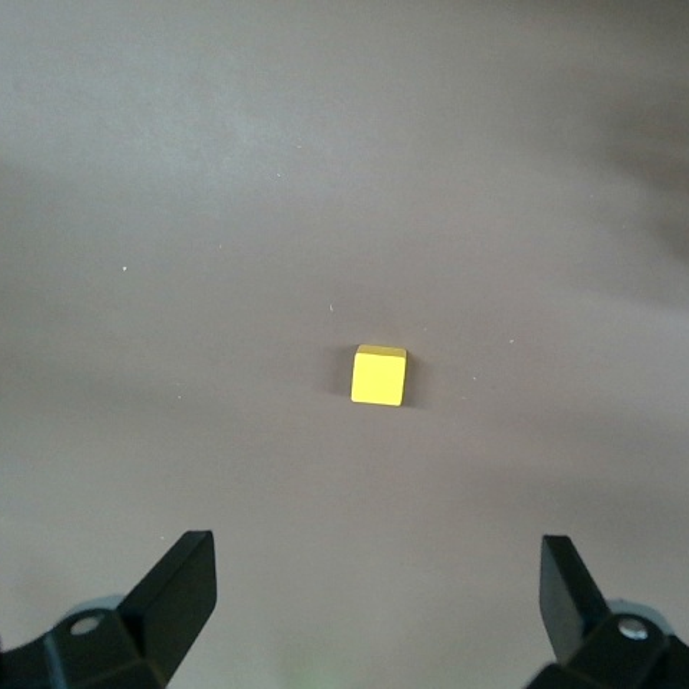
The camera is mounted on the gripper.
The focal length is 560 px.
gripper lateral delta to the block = left 2.4 centimetres
